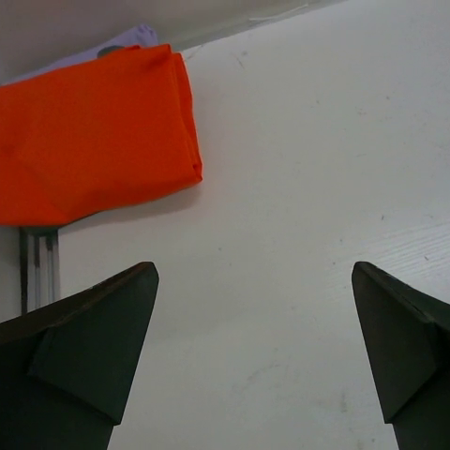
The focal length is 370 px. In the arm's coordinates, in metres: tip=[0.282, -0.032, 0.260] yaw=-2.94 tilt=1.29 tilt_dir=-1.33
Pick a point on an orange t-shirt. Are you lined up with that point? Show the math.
Orange t-shirt: at (88, 131)
Spot straight below the gripper: (288, 342)
Gap right in the image ≈ -0.227 m
Gap up in the image ≈ 0.234 m
Image right, in the arm's axes = (cos(yaw), sin(yaw)) = (cos(-2.94), sin(-2.94)) = (-0.980, -0.200)
Image up, in the arm's axes = (-sin(yaw), cos(yaw)) = (0.200, -0.980)
Move = gap right × image right + gap up × image up = -0.227 × (-0.980, -0.200) + 0.234 × (0.200, -0.980) = (0.269, -0.184) m
Target = tip + move = (0.282, -0.032) + (0.269, -0.184) = (0.551, -0.216) m
Length of the move = √(0.269² + (-0.184)²) = 0.326 m
Lined up (within 0.02 m)? 0.326 ≥ 0.02, so no
